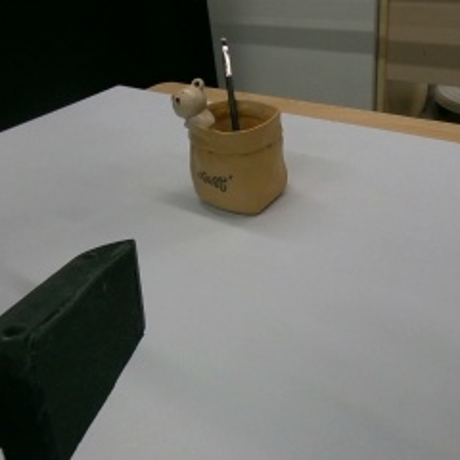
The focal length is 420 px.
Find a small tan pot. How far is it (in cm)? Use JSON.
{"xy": [238, 173], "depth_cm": 33.0}
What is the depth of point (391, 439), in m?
0.20
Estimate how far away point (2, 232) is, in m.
0.36
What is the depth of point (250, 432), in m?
0.20
